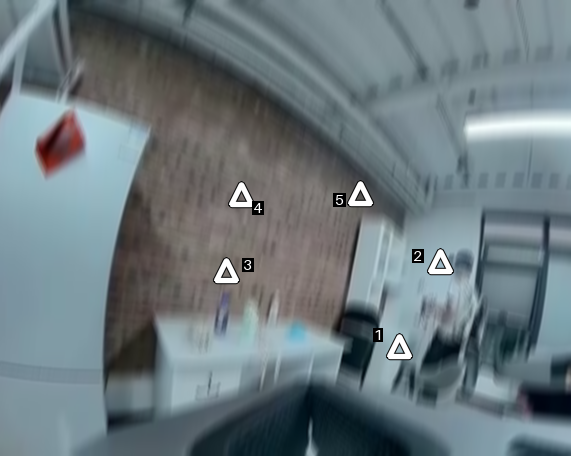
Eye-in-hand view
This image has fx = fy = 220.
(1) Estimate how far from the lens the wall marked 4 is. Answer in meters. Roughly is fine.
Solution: roughly 1.5 m
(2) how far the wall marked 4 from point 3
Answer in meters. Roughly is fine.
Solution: roughly 0.5 m
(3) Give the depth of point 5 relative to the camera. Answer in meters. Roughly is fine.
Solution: roughly 2.5 m
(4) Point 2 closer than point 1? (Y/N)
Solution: N
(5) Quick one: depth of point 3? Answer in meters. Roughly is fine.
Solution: roughly 1.5 m
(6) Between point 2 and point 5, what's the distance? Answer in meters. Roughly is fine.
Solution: roughly 1.5 m
